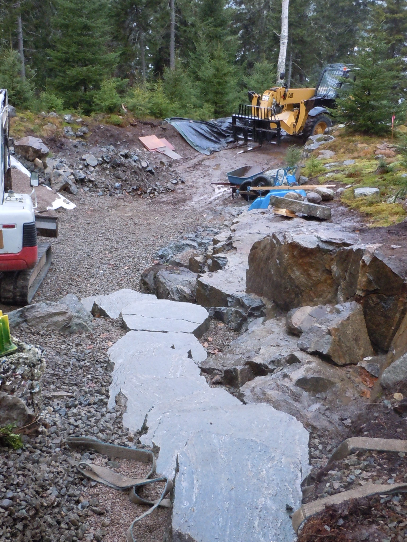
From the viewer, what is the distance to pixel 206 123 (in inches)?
871

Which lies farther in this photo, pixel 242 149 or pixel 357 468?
pixel 242 149

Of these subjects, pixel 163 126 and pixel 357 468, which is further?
pixel 163 126

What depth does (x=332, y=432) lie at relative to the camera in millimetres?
4135

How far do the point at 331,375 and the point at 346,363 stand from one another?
478mm

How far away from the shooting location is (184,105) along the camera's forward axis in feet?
79.3

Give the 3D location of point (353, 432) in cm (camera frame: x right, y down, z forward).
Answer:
(116, 125, 389)

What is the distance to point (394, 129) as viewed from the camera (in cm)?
1409

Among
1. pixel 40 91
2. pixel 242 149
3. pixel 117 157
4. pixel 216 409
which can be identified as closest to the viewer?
pixel 216 409

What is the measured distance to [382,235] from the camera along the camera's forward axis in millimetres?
6943

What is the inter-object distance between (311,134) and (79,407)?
1603 centimetres

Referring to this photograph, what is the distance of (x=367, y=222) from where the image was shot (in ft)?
26.3

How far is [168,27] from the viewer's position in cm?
2874

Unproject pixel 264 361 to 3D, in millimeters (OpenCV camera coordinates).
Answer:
(655, 970, 5428)

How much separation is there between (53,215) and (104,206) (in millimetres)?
2365

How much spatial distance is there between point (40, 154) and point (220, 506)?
1403 centimetres

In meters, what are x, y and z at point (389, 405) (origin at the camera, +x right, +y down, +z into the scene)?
(1.41, 1.03, 3.85)

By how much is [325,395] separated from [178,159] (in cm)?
1546

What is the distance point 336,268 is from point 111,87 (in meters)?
16.7

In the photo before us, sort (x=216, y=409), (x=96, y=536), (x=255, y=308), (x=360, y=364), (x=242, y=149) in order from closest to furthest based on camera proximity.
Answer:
(x=96, y=536) → (x=216, y=409) → (x=360, y=364) → (x=255, y=308) → (x=242, y=149)

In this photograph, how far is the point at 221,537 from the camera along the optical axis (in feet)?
8.87

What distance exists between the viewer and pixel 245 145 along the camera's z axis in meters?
20.4
